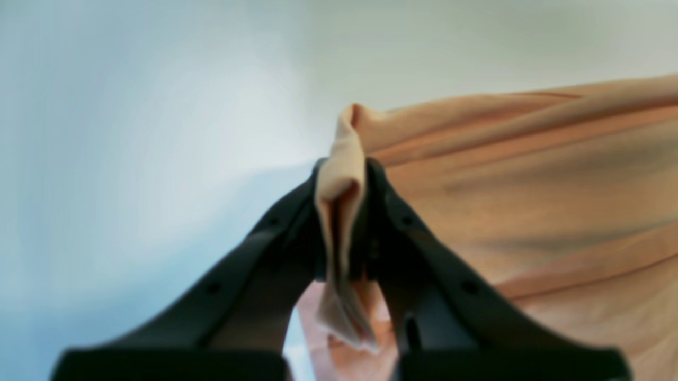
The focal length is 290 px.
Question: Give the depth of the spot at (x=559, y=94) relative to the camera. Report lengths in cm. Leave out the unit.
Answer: 15.6

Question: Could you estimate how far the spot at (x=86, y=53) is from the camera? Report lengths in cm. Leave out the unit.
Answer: 17.5

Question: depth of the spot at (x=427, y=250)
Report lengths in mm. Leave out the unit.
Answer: 73

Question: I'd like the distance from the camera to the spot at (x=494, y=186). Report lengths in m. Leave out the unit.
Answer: 0.156

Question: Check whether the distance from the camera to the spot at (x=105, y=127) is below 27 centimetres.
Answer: yes

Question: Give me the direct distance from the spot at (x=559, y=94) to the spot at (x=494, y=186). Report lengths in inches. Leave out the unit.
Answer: 2.4

